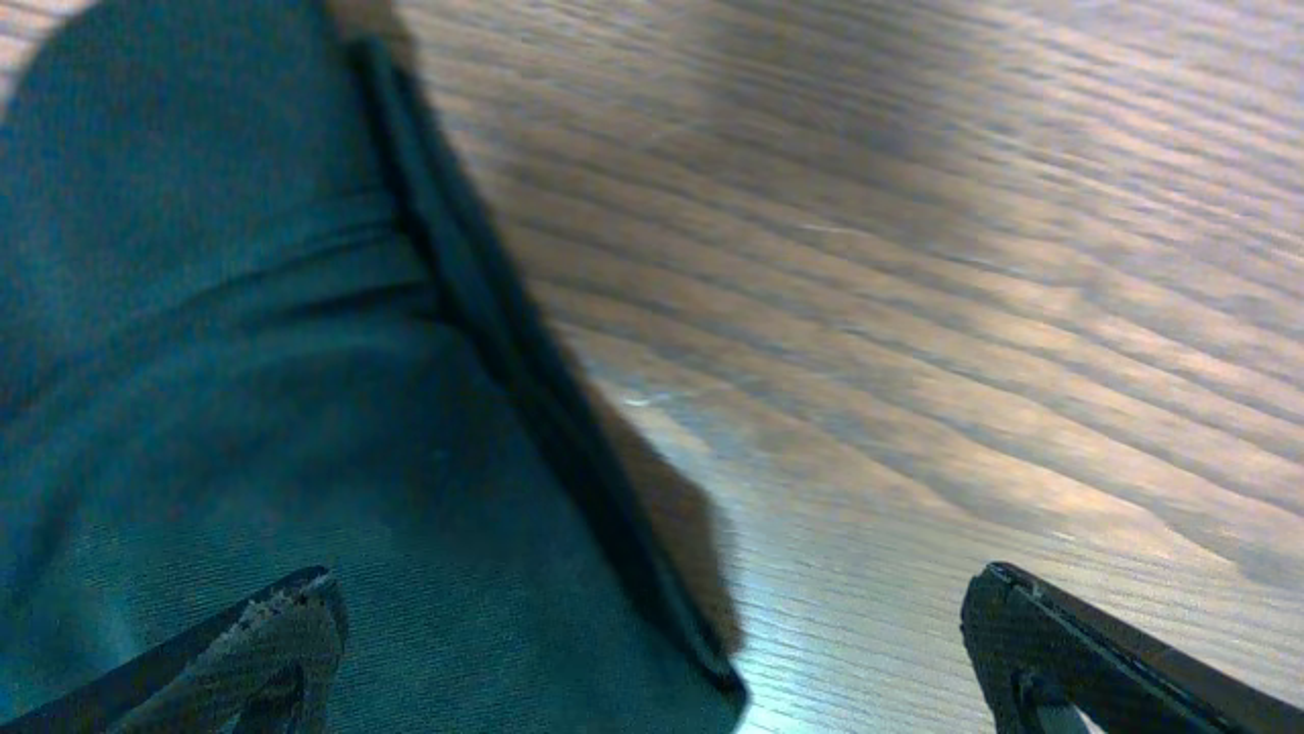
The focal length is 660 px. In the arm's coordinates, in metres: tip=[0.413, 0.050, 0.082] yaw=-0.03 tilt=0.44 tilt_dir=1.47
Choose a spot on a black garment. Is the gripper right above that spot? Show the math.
Black garment: pixel (292, 404)
Spot straight below the gripper: (642, 481)
Offset right in the image ≈ -0.096 m
Offset up in the image ≈ 0.021 m
Image right, in the arm's axes = (cos(yaw), sin(yaw)) = (cos(-0.03), sin(-0.03)) = (1.000, -0.030)
Image up, in the arm's axes = (-sin(yaw), cos(yaw)) = (0.030, 1.000)
Move = offset right × image right + offset up × image up = -0.096 × (1.000, -0.030) + 0.021 × (0.030, 1.000) = (-0.095, 0.024) m
Target = tip + move = (0.413, 0.050) + (-0.095, 0.024) = (0.318, 0.074) m
Distance to move = √((-0.095)² + 0.024²) = 0.098 m
Lined up (within 0.02 m)? 0.098 ≥ 0.02, so no
